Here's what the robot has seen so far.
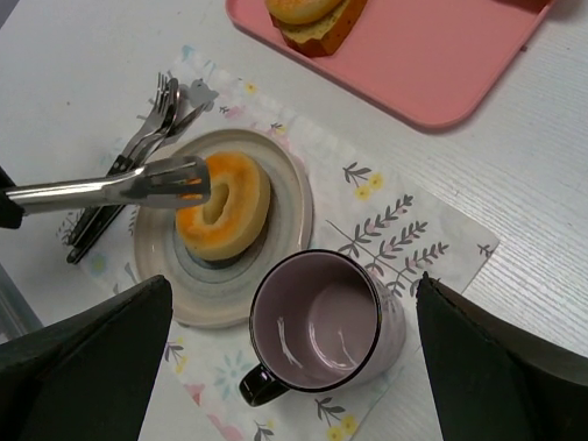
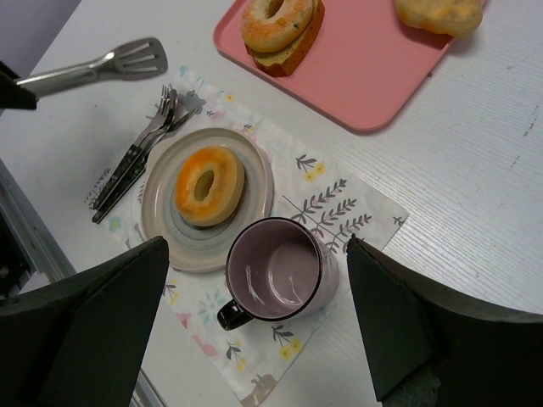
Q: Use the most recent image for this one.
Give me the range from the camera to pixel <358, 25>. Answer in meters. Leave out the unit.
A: 0.410
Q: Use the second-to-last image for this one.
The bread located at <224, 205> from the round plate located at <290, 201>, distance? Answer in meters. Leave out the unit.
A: 0.058
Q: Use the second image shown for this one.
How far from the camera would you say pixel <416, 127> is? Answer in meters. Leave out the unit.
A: 0.354
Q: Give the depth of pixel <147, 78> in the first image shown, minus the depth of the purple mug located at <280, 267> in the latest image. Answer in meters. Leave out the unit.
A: 0.181
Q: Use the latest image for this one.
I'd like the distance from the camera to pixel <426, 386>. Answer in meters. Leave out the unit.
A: 0.078
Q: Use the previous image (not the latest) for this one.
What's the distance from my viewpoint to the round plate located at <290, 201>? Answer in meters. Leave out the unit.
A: 0.404
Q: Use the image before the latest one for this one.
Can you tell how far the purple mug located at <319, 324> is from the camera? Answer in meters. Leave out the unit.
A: 0.362
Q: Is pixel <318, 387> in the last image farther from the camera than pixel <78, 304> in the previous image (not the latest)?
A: no
